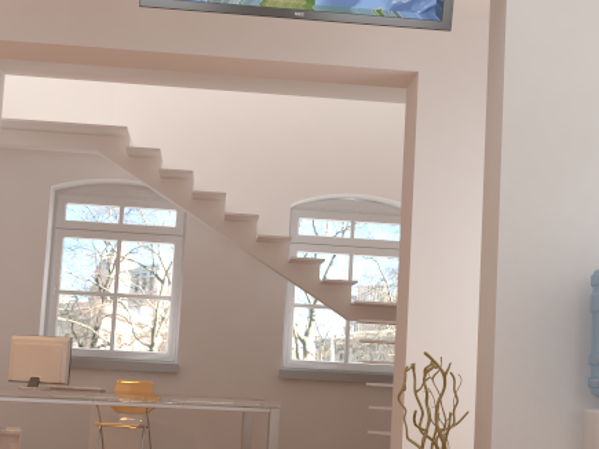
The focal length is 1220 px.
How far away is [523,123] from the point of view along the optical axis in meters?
5.50

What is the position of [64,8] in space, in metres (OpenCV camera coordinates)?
(-1.51, -1.39, 7.89)

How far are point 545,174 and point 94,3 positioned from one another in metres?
3.64

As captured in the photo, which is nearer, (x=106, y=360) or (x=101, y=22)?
(x=101, y=22)

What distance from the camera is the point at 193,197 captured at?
11.0 metres

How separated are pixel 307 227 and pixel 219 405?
3.78 meters

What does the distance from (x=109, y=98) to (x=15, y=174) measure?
115 centimetres

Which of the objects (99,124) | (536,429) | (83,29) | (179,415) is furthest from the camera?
(179,415)

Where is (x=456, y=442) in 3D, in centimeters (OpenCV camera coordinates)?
(100, 139, 776)

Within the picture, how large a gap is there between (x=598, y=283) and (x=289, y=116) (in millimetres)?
7078

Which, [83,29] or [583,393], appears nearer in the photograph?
[583,393]

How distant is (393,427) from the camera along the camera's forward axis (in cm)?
815

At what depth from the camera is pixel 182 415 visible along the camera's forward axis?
11.5m

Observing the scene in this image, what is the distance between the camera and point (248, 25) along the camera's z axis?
7.97 metres

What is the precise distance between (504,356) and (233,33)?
135 inches

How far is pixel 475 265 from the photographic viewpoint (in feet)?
25.9

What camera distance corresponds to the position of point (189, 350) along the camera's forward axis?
38.1 ft

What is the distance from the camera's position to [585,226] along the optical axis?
547 centimetres

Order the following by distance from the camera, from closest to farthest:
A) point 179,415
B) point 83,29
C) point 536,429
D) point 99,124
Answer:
point 536,429, point 83,29, point 99,124, point 179,415

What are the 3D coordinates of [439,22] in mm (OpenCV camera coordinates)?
(629, -903, 5449)

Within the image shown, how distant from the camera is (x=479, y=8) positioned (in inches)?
312

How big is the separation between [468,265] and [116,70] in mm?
3815

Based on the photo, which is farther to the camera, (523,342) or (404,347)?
(404,347)
